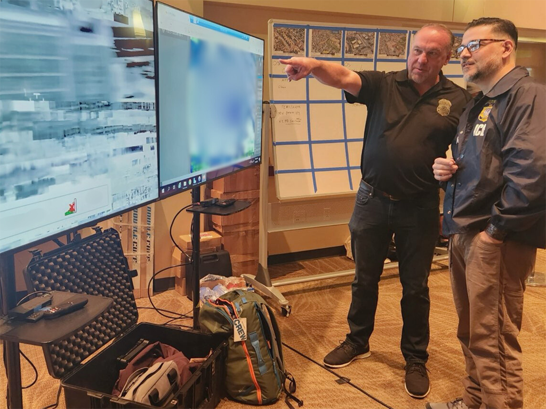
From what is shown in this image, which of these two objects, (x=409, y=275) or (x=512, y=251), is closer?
(x=512, y=251)

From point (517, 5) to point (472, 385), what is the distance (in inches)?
146

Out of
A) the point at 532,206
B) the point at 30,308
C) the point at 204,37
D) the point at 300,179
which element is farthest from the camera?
the point at 300,179

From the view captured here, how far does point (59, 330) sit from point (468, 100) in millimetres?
1811

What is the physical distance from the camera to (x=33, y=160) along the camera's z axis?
1.07 metres

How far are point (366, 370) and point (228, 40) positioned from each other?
174 cm

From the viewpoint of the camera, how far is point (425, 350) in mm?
2162

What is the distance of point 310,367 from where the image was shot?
2.23 m

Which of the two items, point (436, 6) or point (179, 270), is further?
point (436, 6)

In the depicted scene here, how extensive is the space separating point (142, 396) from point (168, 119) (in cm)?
101

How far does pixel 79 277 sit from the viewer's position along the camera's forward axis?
152 cm

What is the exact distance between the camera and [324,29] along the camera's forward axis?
286cm

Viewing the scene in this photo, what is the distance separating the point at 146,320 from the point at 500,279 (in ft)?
6.38

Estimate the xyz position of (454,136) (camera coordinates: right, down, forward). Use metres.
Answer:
(0.78, -0.30, 1.91)

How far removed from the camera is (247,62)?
220cm

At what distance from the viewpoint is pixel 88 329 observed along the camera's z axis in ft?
5.11

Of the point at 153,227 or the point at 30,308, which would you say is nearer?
the point at 30,308

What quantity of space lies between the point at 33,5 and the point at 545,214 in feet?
5.36

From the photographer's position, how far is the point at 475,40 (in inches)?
63.0

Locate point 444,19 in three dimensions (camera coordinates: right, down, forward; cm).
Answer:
(146, -157, 376)

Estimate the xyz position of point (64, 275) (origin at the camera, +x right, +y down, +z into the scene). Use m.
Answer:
(-0.69, 0.23, 1.45)

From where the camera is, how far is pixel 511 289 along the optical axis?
1.58 meters

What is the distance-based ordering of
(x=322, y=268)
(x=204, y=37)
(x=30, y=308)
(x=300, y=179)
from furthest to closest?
(x=322, y=268), (x=300, y=179), (x=204, y=37), (x=30, y=308)
